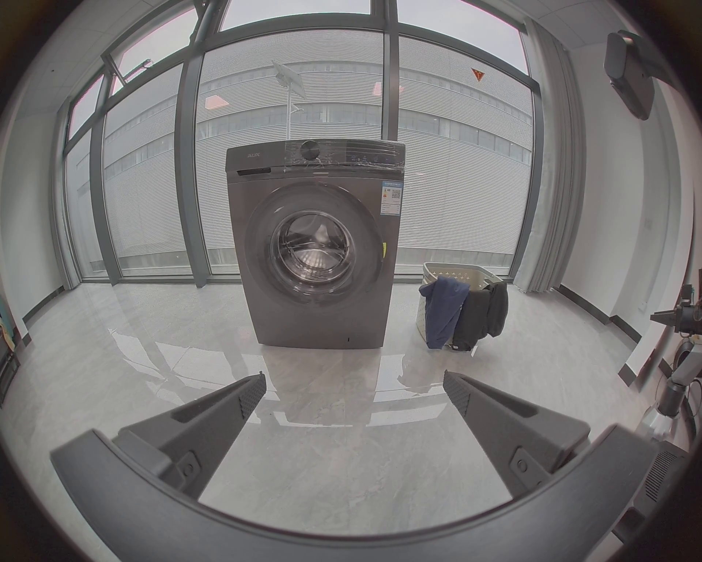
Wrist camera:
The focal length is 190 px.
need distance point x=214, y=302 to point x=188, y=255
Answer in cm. 48.4 cm
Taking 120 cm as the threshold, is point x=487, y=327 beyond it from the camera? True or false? False
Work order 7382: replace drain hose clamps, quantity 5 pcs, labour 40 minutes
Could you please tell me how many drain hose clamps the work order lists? The work order lists 5 drain hose clamps.
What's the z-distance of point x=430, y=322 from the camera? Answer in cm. 77.0 cm
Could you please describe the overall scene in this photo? A dark grey front-loading washing machine stands on a glossy tiled floor in front of large windows, with a laundry basket of dark clothes to its right. Outside the windows is a building with a ribbed facade. Two gripper jaws are open in the foreground, and some equipment is visible at the right edge.
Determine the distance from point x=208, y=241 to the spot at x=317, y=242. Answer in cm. 128.6 cm
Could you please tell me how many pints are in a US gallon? 8 pints
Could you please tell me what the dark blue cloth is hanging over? The edge of the basket
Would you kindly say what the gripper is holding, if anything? Nothing; it's empty
